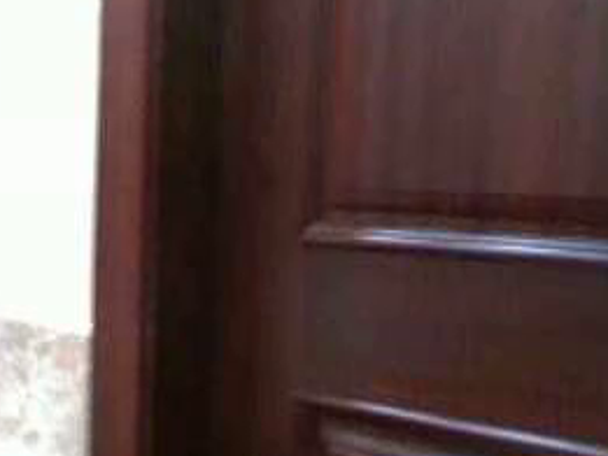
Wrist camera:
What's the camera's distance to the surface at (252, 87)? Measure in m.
0.889 m
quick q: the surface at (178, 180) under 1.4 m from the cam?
yep
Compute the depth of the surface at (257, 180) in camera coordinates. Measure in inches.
34.7 in
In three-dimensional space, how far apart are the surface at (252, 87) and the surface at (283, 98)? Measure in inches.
1.8 in
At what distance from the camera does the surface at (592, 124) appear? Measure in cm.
65.3 cm
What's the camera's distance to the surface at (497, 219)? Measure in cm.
70.8 cm
